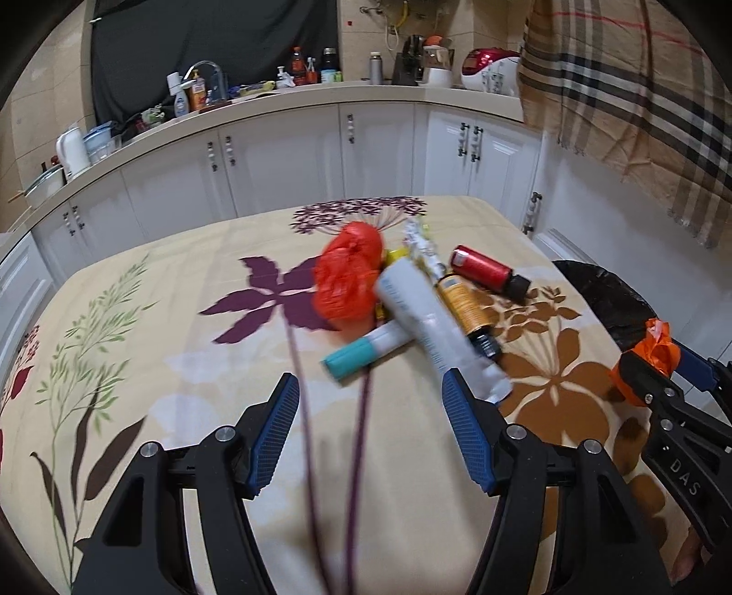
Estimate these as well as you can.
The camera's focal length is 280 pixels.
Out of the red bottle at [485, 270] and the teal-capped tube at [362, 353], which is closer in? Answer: The teal-capped tube
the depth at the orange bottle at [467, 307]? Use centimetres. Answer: 17.8 centimetres
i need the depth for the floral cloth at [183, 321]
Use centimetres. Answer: 20.4 centimetres
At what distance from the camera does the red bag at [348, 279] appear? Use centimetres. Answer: 18.1 centimetres
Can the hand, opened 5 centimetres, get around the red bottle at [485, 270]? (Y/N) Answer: Y
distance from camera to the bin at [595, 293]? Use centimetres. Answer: 38.1 centimetres
